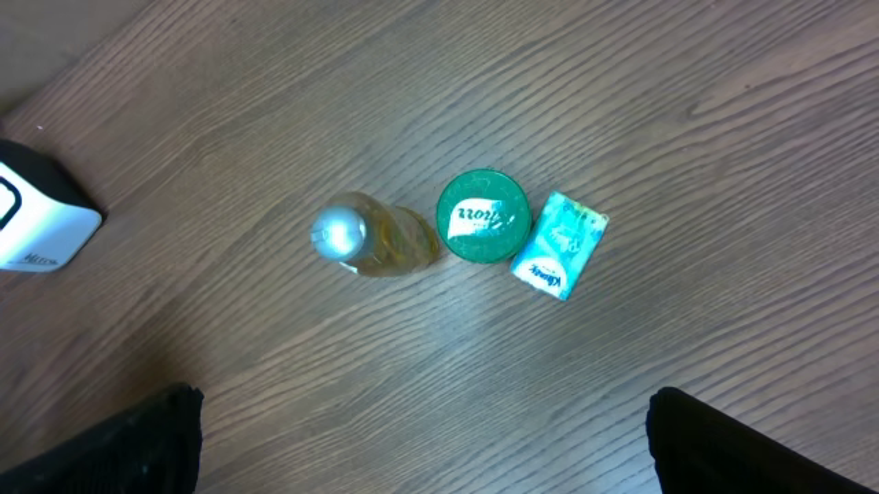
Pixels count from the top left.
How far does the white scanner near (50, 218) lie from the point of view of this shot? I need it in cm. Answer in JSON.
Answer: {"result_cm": 41.1}
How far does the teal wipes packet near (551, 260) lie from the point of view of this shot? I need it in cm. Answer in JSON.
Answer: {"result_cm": 35.2}
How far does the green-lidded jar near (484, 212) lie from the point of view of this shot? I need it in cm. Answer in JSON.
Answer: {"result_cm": 29.9}
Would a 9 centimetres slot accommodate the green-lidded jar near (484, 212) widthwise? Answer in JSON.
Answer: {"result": true}
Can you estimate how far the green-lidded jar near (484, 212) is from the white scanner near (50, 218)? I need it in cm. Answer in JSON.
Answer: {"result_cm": 40.7}
